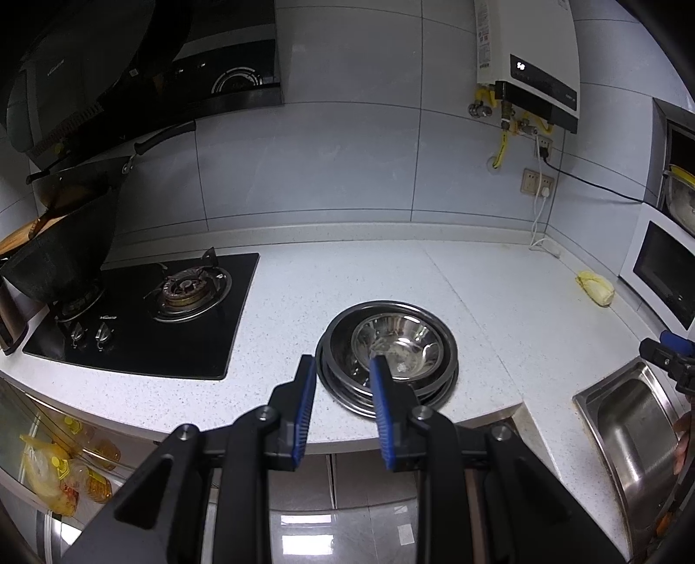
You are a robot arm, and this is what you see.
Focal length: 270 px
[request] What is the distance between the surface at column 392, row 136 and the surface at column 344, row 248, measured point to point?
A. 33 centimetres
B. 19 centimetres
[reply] A.
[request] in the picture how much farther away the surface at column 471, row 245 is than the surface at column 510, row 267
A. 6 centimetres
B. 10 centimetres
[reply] B.
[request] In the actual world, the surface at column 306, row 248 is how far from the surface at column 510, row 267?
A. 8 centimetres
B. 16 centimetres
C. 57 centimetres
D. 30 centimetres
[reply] C.
